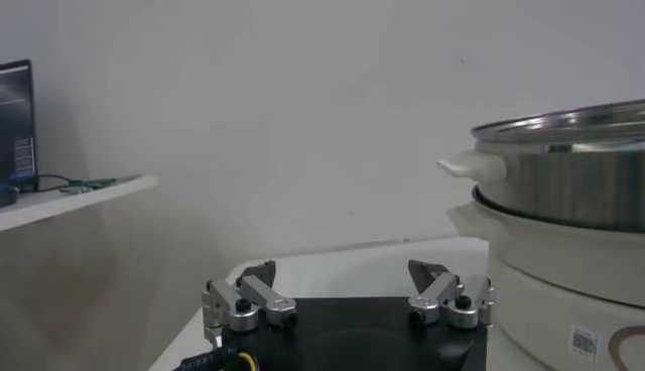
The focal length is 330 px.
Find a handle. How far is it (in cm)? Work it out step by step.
Location: (476, 165)
Opposite edges: (447, 159), (506, 174)
Span in pixels = √((506 - 447)² + (174 - 159)²) = 61 px
Actual span ≈ 6.0 cm
Depth = focal length × actual span / span in pixels = 330 × 6.0 / 61 = 32.5 cm
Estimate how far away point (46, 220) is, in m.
0.764
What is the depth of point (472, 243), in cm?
60.9
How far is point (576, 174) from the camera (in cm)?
23.8
